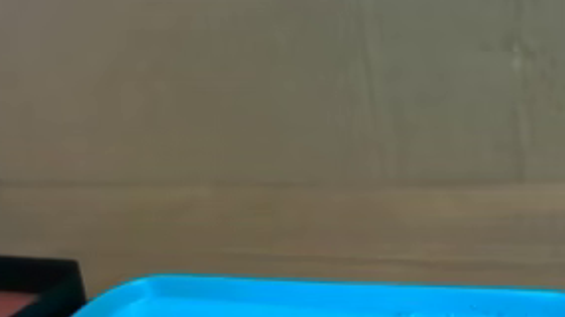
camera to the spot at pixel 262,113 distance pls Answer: Somewhere near 0.756 metres.
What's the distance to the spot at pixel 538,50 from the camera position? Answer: That's 0.570 metres.
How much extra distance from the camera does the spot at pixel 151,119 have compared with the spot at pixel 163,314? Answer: That's about 0.316 metres.
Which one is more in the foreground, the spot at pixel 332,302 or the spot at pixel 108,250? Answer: The spot at pixel 332,302 is nearer the lens.
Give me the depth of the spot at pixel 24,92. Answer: 0.958 metres, roughly.
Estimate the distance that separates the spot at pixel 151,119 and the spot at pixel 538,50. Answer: Estimated: 0.486 metres.
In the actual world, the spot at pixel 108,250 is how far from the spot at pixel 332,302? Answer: Straight line: 0.308 metres.
